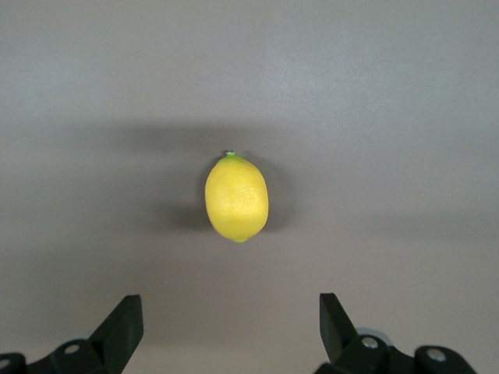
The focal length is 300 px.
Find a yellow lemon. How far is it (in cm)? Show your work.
Location: (235, 197)
Endpoints: (236, 155), (236, 241)
Span in the image = 241 - 155 = 86 px
True span ≈ 8.9 cm
Depth = focal length × true span / span in the image = 300 × 8.9 / 86 = 31.0 cm
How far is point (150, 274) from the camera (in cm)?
37.7
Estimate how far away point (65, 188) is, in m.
0.351
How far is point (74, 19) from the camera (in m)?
0.305
